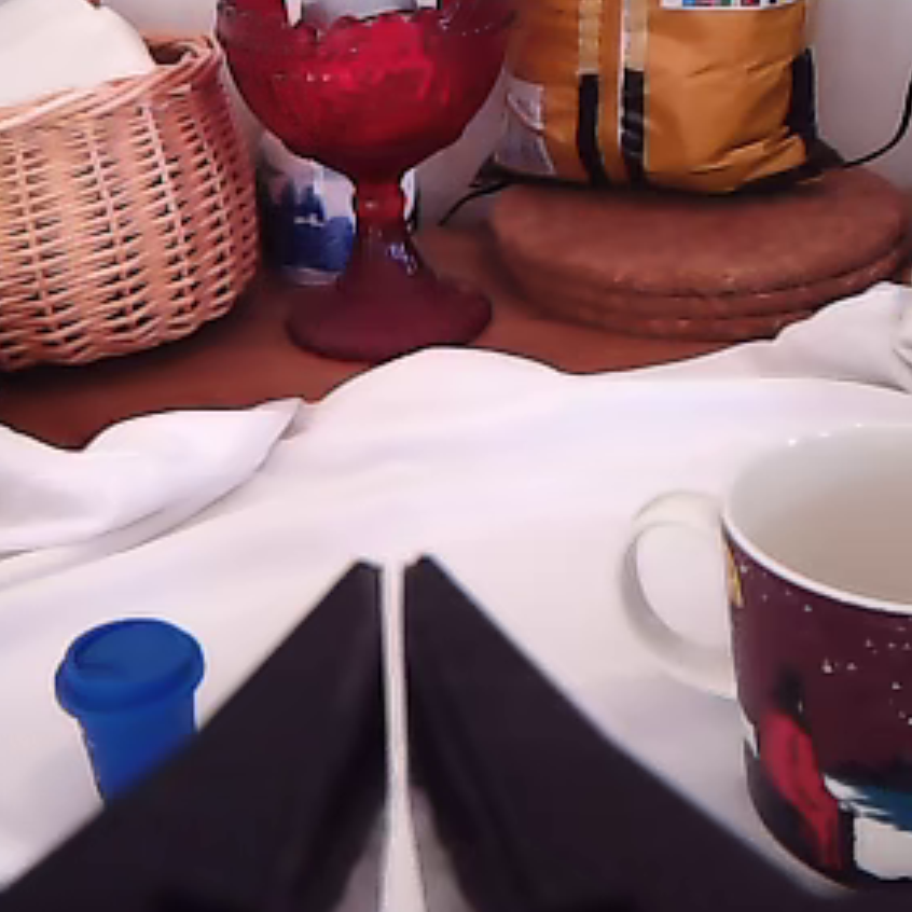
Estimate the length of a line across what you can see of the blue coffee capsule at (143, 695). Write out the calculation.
Real span ≈ 3.4 cm
Opposite edges: (78, 725), (205, 668)
Apparent span = √((205 − 78)² + (725 − 668)²) = 139 px
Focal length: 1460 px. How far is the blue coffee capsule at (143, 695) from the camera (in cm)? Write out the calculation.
Depth = focal length × real span / apparent span = 1460 × 3.4 / 139 = 35.7 cm
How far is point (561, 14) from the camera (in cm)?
69.8
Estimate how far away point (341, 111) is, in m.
0.627
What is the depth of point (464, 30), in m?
0.624
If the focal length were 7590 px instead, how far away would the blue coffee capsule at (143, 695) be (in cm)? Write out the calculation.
Depth = focal length × real span / apparent span = 7590 × 3.4 / 139 = 185.7 cm
